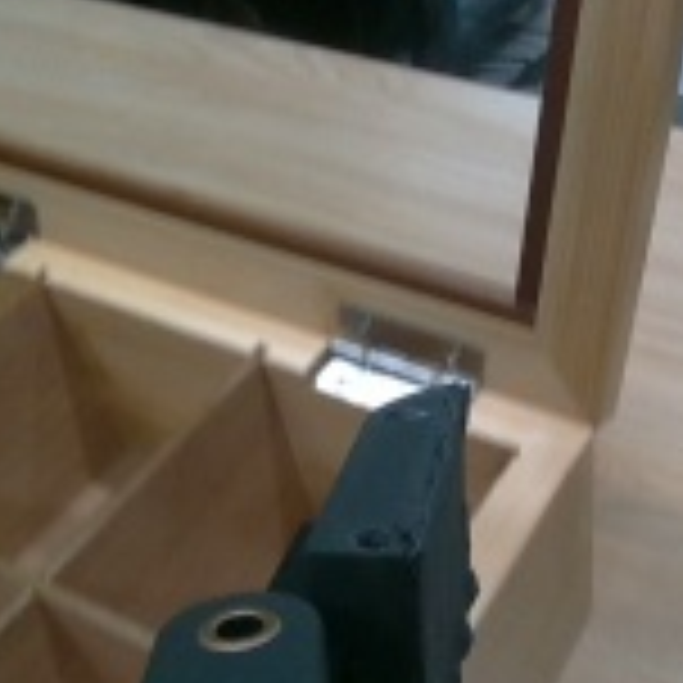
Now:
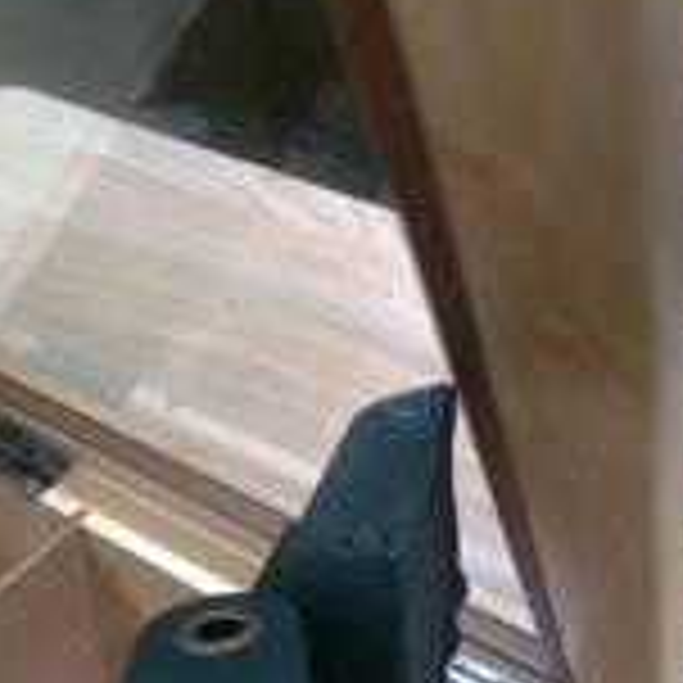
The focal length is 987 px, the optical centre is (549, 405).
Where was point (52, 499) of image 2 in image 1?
[16, 262]
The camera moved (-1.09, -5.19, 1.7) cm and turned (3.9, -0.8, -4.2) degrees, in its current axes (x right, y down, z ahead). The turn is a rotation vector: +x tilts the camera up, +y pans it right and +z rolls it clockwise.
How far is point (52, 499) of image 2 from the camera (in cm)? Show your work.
Same point in image 1: (16, 262)
Lens distortion: small
With the camera's turn undone = (16, 262) rotated by (-3.9, 0.8, 4.2) degrees = (47, 293)
Disparity in y = 293 - 499 = -206 px
Pixels from centre = 293 - 405 = -112 px
Depth = (focal length * move down - pixels from centre * move ahead) / disparity = (987 * (-5.19) - (-112) * 1.7) / (-206) = (-5122.53 - (-190.4)) / (-206) = -4932.13 / (-206) = 23.9 cm
